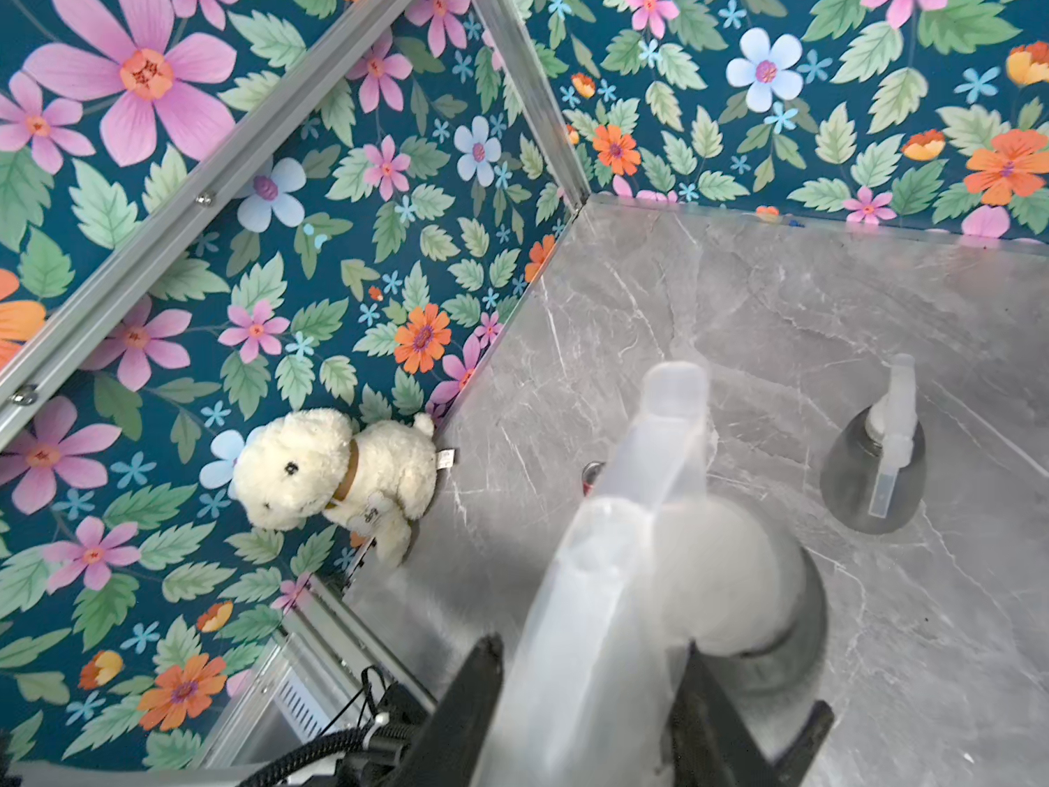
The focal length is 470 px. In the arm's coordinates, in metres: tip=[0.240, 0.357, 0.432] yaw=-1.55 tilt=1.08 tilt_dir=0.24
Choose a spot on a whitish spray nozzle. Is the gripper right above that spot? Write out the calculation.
Whitish spray nozzle: at (892, 417)
Spot straight below the gripper: (574, 665)
Offset right in the picture: about 0.132 m
Offset up in the picture: about 0.152 m
Picture right, in the arm's axes = (cos(yaw), sin(yaw)) = (cos(-1.55), sin(-1.55)) = (0.021, -1.000)
Picture up, in the arm's axes = (-sin(yaw), cos(yaw)) = (1.000, 0.021)
Move = offset right * picture right + offset up * picture up = 0.132 * (0.021, -1.000) + 0.152 * (1.000, 0.021) = (0.155, -0.129) m
Target = tip + move = (0.240, 0.357) + (0.155, -0.129) = (0.395, 0.228) m
Distance to move = sqrt(0.155^2 + (-0.129)^2) = 0.202 m
Lined up (within 0.02 m)? 0.202 >= 0.02, so no
